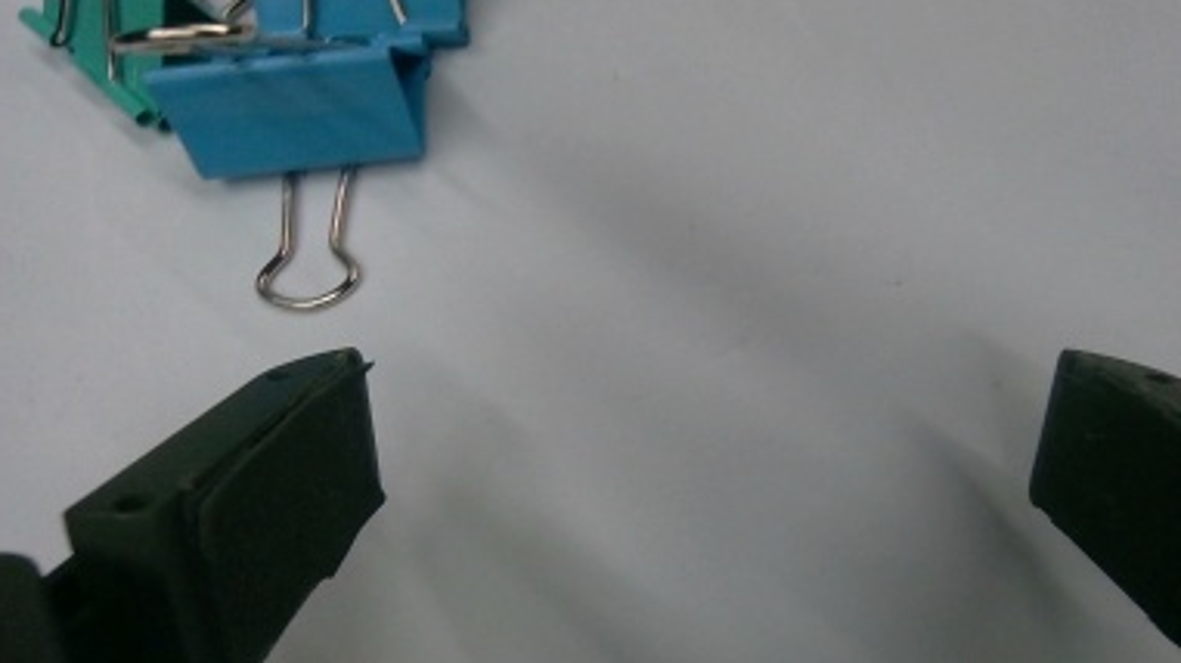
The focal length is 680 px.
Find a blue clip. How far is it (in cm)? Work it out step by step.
Position in the image: (283, 17)
Endpoints: (258, 15), (463, 15)
Size in pixels = 463 - 258 = 205 px
Physical size ~ 4.0 cm
Depth = focal length * physical size / size in pixels = 680 * 4.0 / 205 = 13.3 cm
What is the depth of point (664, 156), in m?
0.129
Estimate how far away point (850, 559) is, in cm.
10.1
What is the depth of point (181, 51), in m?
0.114
